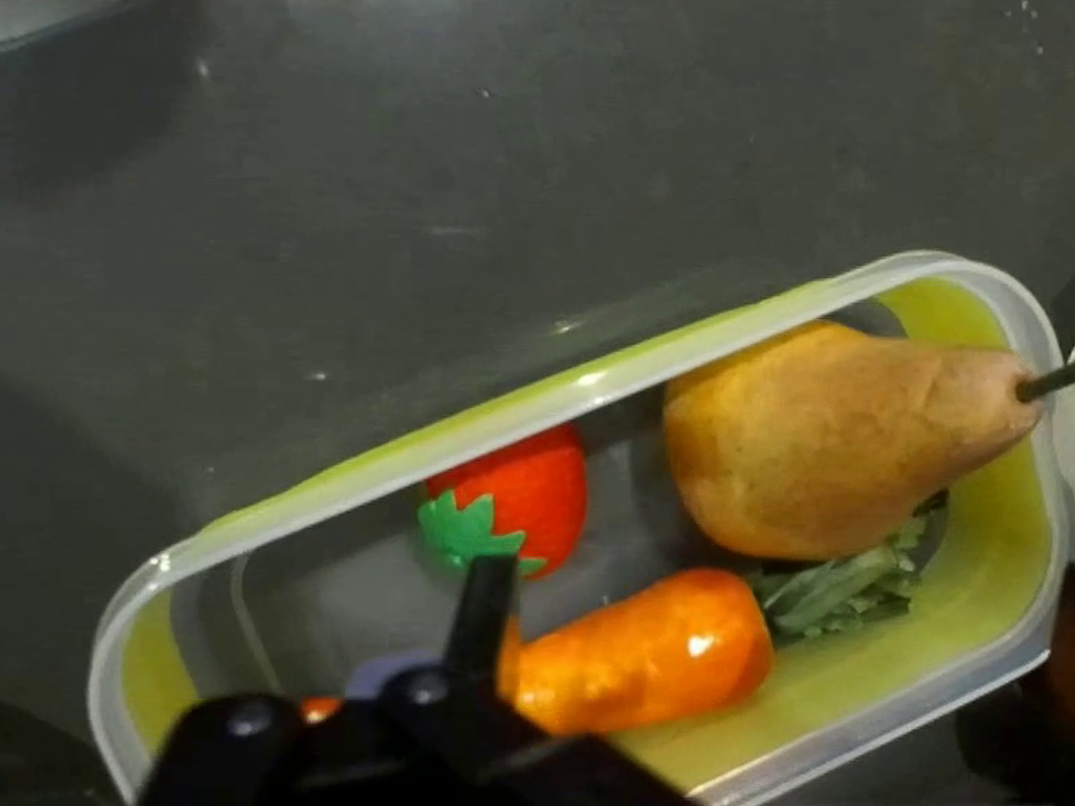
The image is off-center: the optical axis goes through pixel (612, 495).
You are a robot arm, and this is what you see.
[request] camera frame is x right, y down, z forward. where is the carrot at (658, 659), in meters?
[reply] (0.013, 0.044, 0.262)
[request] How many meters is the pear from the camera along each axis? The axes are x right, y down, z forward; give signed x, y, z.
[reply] (0.048, -0.014, 0.224)
